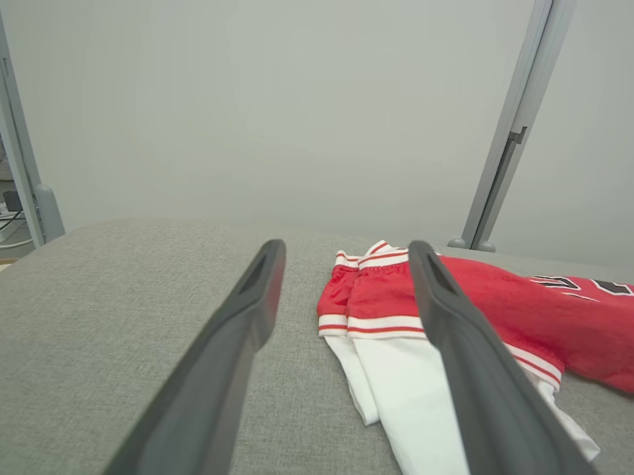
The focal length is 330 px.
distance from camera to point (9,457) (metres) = 0.18
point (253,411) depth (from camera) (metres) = 0.21
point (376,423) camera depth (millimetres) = 200
